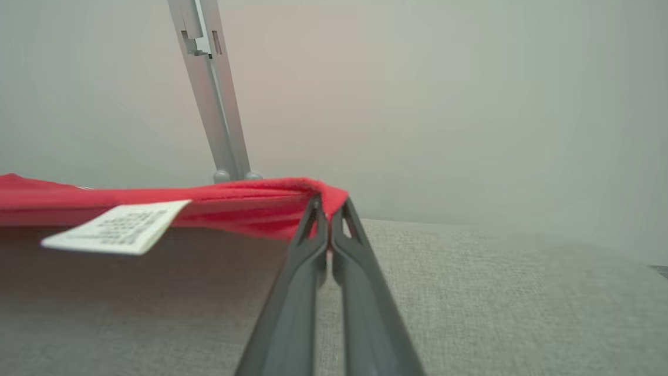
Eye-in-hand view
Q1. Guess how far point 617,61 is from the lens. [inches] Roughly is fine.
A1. I'd say 16 in.

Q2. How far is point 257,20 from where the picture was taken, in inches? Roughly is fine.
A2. I'd say 16 in.

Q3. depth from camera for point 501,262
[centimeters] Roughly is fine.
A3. That's 26 cm.

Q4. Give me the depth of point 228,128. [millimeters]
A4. I'd say 520 mm.

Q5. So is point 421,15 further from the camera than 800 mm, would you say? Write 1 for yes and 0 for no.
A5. 0

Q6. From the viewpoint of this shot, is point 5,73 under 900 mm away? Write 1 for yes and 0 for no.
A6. 1

